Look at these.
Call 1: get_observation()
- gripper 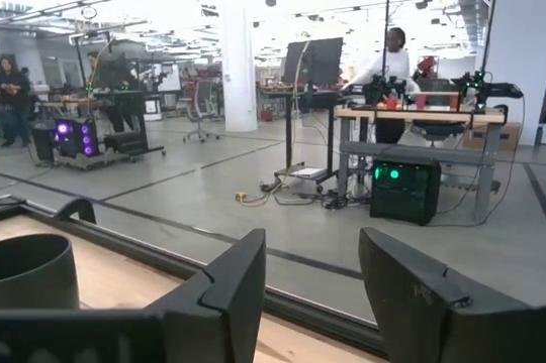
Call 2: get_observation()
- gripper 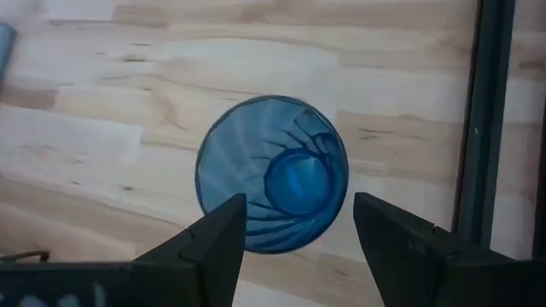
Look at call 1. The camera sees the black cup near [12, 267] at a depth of 271 mm.
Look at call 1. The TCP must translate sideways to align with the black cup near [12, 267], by 235 mm left.
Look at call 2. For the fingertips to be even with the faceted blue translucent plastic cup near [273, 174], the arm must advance 49 mm.
